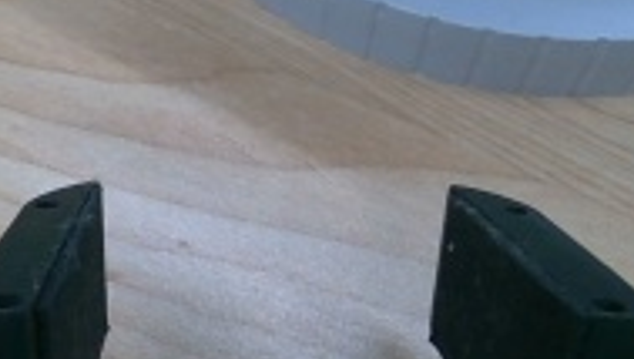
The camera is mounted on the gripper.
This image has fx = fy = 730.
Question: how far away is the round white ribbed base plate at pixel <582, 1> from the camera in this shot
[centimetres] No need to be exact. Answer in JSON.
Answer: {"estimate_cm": 15}

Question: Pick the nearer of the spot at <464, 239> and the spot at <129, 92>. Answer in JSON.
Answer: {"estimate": "spot at <464, 239>"}

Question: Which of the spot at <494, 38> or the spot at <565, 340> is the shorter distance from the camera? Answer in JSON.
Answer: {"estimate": "spot at <565, 340>"}

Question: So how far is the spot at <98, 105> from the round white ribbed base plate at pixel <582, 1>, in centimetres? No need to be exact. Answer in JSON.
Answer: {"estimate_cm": 9}

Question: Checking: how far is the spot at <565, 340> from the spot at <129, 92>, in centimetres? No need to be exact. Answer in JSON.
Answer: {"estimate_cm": 10}

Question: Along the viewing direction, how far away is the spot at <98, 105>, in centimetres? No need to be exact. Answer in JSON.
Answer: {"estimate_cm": 14}

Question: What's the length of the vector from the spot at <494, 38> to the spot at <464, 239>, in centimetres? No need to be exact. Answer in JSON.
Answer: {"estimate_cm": 6}

